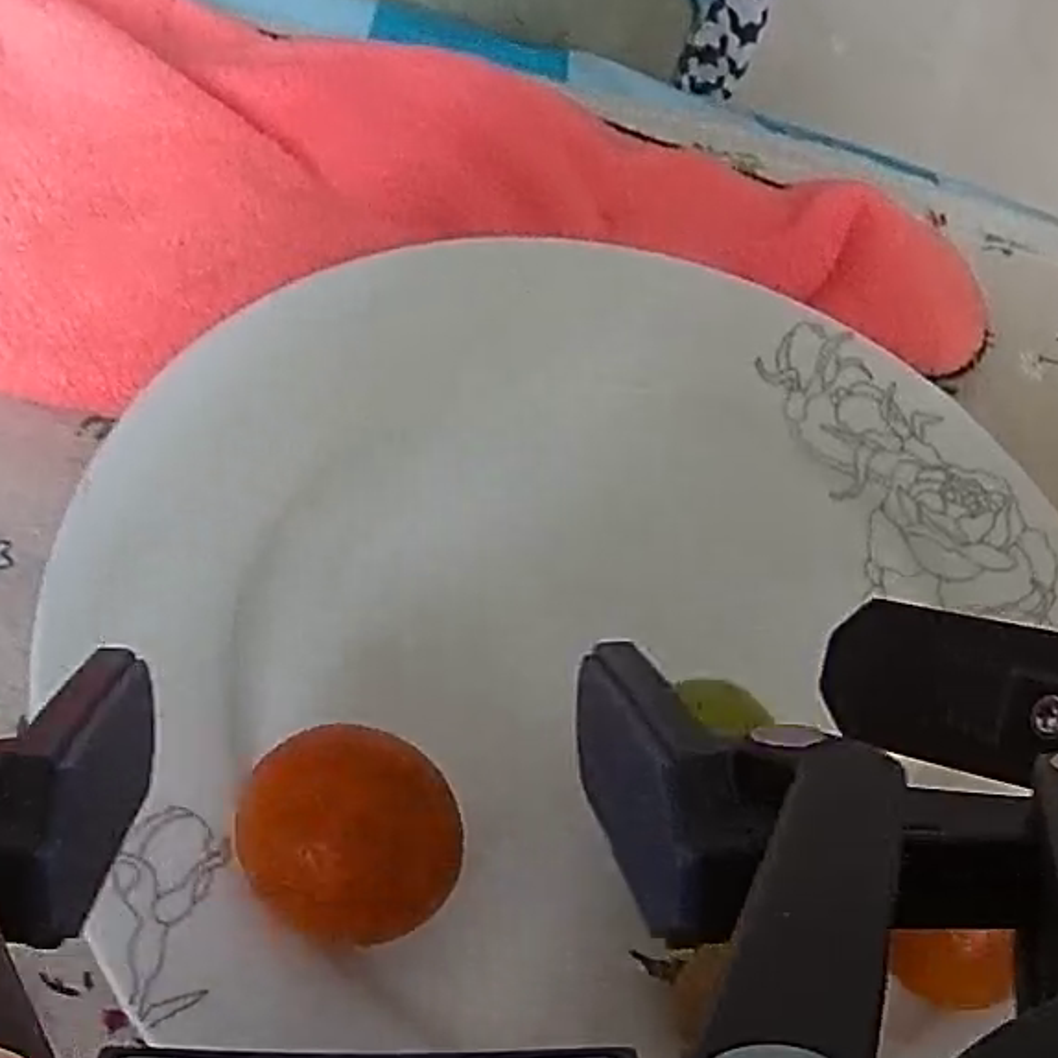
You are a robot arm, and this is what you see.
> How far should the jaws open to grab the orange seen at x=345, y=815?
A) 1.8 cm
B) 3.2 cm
B) 3.2 cm
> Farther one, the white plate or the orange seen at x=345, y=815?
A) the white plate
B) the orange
A) the white plate
